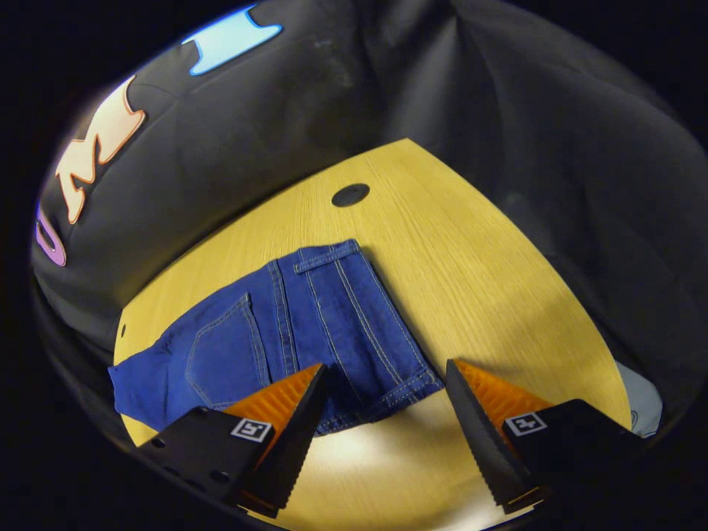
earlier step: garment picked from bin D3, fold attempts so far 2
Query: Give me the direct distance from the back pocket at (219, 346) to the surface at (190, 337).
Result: About 61 millimetres, straight-line.
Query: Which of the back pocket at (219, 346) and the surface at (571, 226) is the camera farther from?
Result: Farther: the surface at (571, 226)
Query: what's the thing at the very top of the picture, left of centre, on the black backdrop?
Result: It's a light blue cutout letter that looks like an I.
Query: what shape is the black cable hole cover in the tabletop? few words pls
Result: Round, a flat disc
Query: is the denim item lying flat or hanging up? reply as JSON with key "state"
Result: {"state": "lying flat"}
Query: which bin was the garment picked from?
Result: The garment was picked from bin D3.
